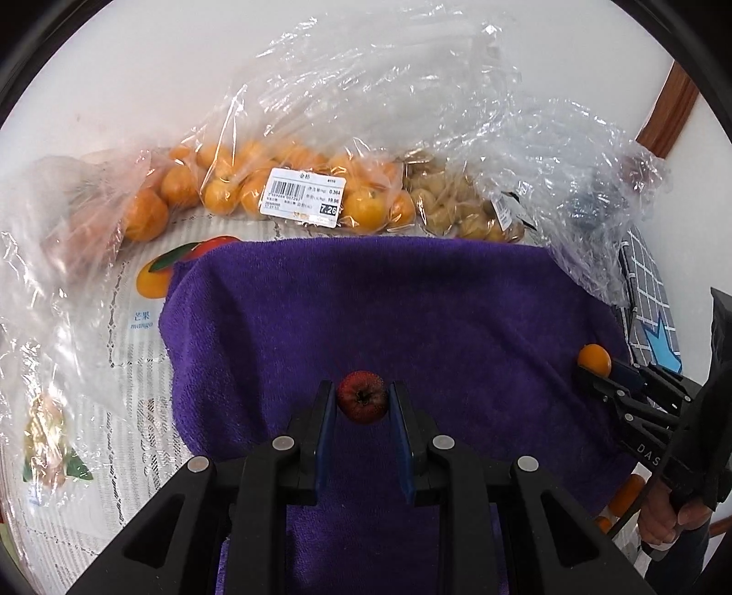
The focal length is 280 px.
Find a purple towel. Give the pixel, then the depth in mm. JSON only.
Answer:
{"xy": [412, 311], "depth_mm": 178}

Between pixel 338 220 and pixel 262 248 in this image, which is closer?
pixel 262 248

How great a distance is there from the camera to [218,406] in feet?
0.343

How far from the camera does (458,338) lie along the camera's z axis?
177 millimetres

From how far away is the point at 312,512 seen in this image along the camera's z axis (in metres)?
0.110

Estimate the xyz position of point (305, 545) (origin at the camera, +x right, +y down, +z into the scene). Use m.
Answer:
(-0.027, 0.109, 0.100)

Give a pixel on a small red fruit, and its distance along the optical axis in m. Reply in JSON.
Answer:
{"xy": [363, 396], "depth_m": 0.116}

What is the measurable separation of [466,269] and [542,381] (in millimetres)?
102

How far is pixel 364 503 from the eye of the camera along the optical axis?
0.384ft

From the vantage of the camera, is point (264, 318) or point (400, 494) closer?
point (400, 494)

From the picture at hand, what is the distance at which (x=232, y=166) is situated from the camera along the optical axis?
0.565 feet

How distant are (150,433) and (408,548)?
149 mm

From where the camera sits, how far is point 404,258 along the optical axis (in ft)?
0.549

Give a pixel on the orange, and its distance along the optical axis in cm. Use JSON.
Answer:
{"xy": [594, 358], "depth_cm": 16.3}

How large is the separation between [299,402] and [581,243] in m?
0.296

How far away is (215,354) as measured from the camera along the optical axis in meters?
0.111

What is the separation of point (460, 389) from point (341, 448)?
3.10 inches

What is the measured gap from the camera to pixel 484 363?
172mm

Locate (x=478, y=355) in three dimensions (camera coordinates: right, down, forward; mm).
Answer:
(77, 25, 174)

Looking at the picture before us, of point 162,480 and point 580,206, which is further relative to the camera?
point 580,206
